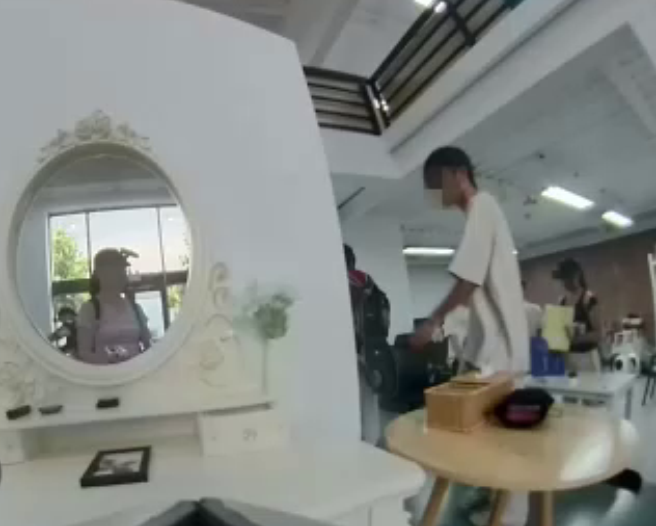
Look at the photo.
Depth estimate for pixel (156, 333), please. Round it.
65 centimetres
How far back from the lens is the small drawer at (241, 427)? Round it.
50 centimetres
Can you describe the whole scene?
A white vanity with an ornate oval mirror stands against a white wall on the left, and the mirror reflects a person in front of large windows. On the right, a person in a light T-shirt stands by a round wooden table, with another person and more tables further back. A railing runs along an upper level above the room.
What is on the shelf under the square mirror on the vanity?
The mirror is oval; small dark objects are on the shelf.
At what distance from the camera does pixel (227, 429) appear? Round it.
49 centimetres
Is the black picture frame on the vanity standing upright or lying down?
Lying down.
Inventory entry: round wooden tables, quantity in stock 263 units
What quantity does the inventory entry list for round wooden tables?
263 units
